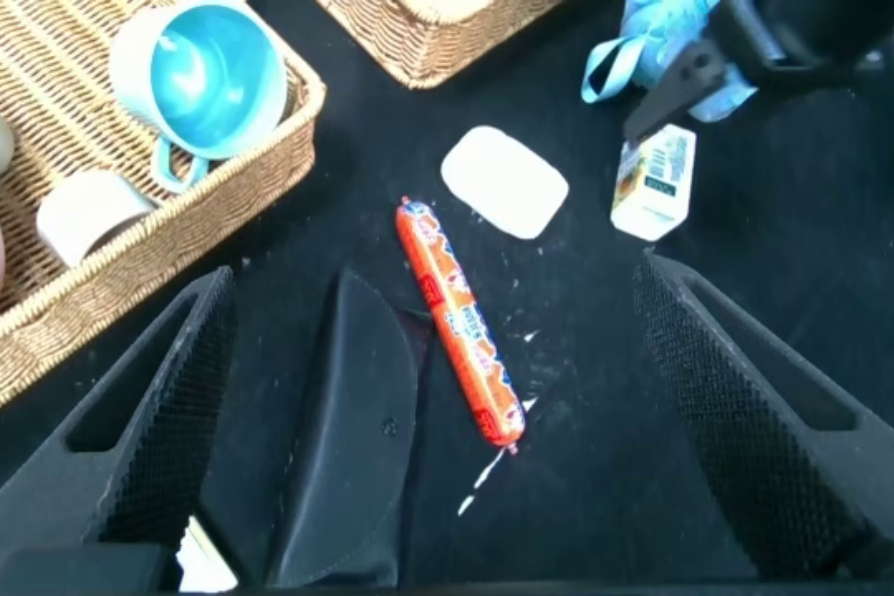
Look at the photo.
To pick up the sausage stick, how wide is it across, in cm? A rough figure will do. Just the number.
3
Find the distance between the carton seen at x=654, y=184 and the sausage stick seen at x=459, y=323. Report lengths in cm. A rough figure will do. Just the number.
18
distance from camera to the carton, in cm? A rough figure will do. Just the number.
37
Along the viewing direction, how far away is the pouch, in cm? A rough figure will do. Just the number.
28
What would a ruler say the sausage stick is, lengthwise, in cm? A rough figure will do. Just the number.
17
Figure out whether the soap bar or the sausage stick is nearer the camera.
sausage stick
